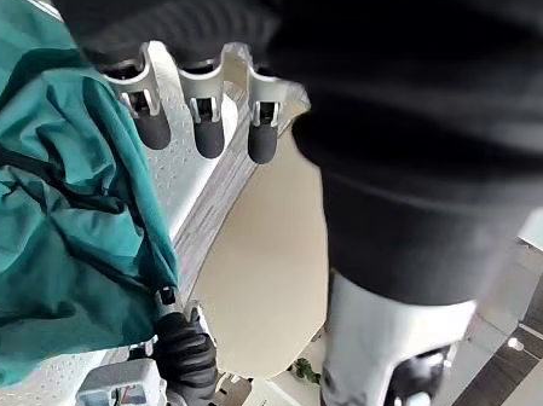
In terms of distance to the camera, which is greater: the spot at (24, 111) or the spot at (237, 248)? the spot at (237, 248)
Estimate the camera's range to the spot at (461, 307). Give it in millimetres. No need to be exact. 79 mm
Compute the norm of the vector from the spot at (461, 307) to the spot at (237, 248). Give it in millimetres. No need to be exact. 390 mm
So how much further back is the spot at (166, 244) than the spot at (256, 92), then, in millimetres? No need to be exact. 94 mm
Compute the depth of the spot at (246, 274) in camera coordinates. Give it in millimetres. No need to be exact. 464 mm
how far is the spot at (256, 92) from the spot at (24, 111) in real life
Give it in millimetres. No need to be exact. 133 mm
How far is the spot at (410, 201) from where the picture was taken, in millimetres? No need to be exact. 63 mm
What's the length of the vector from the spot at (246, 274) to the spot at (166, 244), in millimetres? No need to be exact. 236 mm
